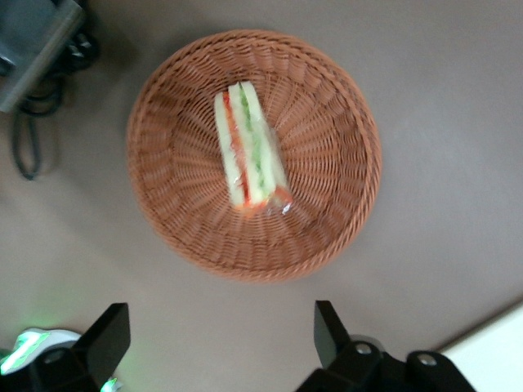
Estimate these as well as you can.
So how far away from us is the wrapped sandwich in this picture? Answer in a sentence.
It's 31.2cm away.
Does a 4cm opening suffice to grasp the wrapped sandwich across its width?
No
